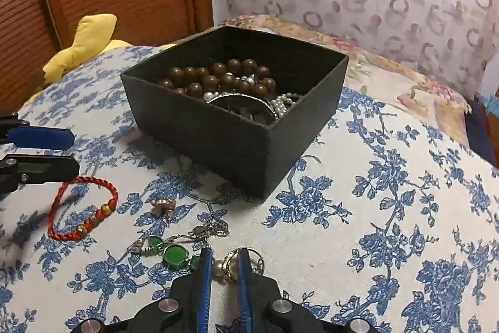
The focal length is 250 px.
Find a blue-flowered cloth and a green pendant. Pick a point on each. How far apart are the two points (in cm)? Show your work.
Blue-flowered cloth: at (391, 226), depth ≈ 13.4 cm
Green pendant: at (175, 255), depth ≈ 13.2 cm
Offset across the image ≈ 13.4 cm
Depth offset = 13.4 − 13.2 = 0.2 cm
Straight-line distance = √(offset across the image² + depth offset²) = √(13.4² + 0.2²) = 13.4 cm
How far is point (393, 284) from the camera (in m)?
0.113
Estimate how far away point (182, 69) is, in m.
0.201
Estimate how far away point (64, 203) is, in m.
0.164
